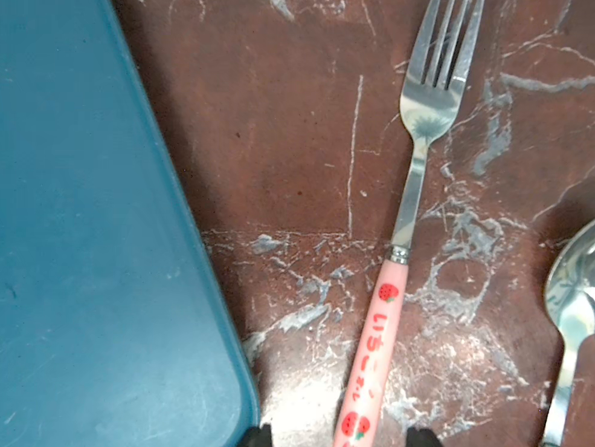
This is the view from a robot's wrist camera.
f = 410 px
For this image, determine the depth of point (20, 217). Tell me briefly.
Point (20, 217) lies at roughly 17.0 cm from the camera.

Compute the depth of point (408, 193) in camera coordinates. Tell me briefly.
Point (408, 193) is at a depth of 15.7 cm.

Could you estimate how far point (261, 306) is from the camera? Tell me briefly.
Judging by eye, point (261, 306) is 17.2 cm from the camera.

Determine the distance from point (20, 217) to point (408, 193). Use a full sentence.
The real-world distance between point (20, 217) and point (408, 193) is approximately 15.2 cm.

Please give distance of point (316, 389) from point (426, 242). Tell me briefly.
The distance from point (316, 389) to point (426, 242) is 7.4 cm.

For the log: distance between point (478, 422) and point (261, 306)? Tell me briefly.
The distance of point (478, 422) from point (261, 306) is about 10.3 cm.

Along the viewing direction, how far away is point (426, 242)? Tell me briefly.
From the lens, point (426, 242) is about 16.4 cm away.

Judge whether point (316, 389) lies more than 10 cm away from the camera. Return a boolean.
true

